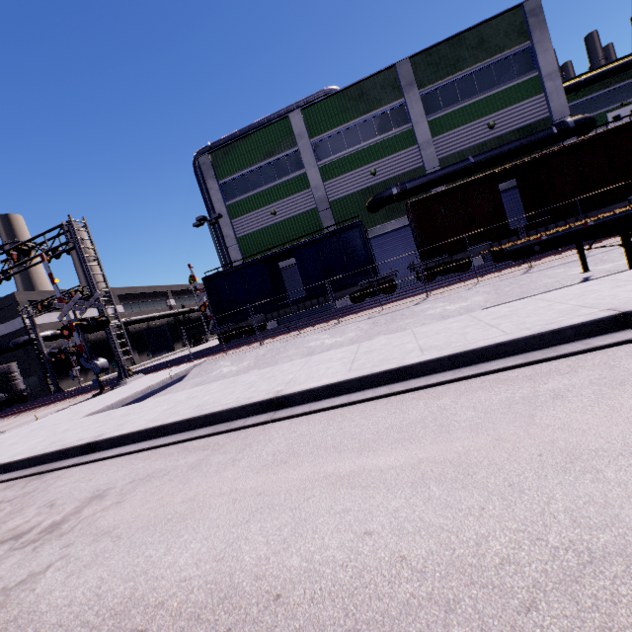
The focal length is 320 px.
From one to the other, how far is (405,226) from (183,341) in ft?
141

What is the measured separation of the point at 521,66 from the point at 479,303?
20.1 m

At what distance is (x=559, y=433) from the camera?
2576mm

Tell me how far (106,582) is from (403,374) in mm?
3947

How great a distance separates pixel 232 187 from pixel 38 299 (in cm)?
2530

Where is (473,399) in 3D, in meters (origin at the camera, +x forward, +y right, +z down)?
(3.61, 1.80, 0.95)

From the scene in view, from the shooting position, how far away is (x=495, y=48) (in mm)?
20406

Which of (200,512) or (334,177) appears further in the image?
(334,177)

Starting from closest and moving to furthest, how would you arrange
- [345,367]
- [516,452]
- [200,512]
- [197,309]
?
1. [516,452]
2. [200,512]
3. [345,367]
4. [197,309]

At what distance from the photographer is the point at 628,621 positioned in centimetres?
129

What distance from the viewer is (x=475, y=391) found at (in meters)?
3.79

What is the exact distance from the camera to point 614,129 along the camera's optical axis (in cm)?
1541

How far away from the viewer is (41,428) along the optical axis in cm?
1052

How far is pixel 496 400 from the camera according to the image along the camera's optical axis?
342cm

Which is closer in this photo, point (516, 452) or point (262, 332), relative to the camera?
point (516, 452)

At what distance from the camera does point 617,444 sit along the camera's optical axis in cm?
226

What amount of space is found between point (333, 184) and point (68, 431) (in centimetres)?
2146

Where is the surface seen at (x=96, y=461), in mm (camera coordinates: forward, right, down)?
(5766, -4009, 2658)

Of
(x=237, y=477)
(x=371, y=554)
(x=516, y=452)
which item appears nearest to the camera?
(x=371, y=554)

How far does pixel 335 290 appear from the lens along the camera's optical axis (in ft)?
63.1

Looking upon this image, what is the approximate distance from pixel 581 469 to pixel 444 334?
12.8 ft

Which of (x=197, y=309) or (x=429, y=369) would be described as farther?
(x=197, y=309)

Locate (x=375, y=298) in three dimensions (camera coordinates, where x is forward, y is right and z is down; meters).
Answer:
(19.31, 3.65, -1.06)
